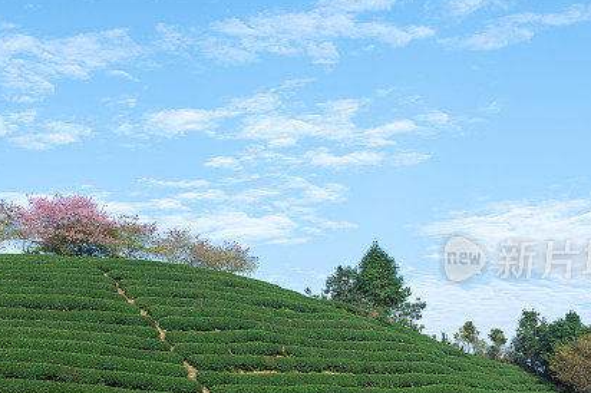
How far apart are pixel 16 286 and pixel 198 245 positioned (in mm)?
25328

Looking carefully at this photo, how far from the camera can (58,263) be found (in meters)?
36.4

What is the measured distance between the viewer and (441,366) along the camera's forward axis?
3472 centimetres

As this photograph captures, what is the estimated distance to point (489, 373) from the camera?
39.4m

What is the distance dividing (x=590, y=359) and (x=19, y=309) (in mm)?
31282

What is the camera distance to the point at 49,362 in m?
24.0

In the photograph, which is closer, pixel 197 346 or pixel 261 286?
pixel 197 346

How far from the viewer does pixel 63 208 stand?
44431 millimetres

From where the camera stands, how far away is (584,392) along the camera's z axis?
134ft

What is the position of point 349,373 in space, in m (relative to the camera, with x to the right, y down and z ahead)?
(2.35, 7.93, 30.76)

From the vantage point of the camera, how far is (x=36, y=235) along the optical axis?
4472 centimetres

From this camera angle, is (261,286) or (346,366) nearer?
(346,366)

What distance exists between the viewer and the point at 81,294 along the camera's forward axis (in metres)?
31.6

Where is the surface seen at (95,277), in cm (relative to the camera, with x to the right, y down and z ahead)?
(-1044, 424, 3468)

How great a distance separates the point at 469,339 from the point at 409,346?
57.7ft

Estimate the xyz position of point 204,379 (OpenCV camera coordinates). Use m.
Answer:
(-3.56, 7.22, 26.36)

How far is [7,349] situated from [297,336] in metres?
13.8

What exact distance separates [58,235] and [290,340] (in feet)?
65.1

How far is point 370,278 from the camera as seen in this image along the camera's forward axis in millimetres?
57765

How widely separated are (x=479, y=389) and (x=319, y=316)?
8.67 meters
